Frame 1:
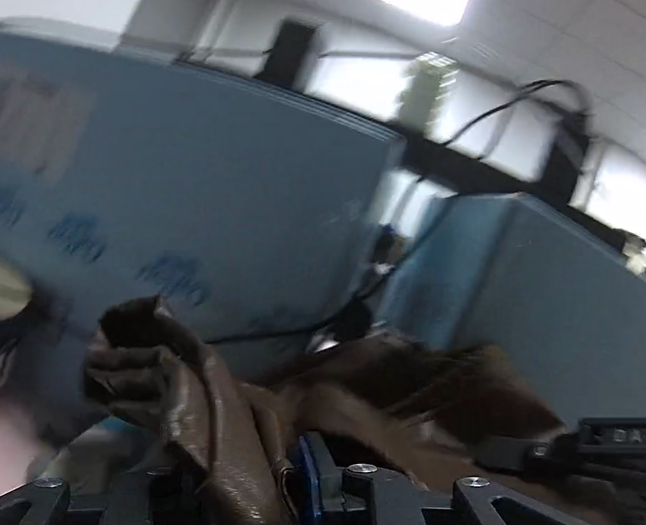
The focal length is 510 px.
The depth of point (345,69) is 3.964 meters.
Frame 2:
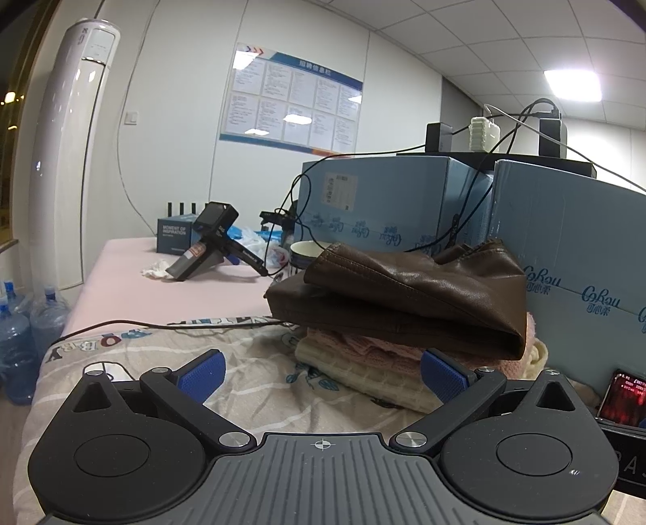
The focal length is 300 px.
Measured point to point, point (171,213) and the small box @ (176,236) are 1.194 meters apart.
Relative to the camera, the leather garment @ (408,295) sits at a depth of 0.222 meters.
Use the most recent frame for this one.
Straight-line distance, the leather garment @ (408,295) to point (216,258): 0.487 meters.
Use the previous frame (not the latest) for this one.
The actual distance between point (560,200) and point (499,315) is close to 0.129 meters.
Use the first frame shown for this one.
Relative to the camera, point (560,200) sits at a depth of 0.380 meters.
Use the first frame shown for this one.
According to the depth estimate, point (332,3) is 3.823 meters from the camera.
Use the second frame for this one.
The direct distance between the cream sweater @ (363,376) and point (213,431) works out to 0.226 meters.
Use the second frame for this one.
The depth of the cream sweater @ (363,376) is 0.273 meters.
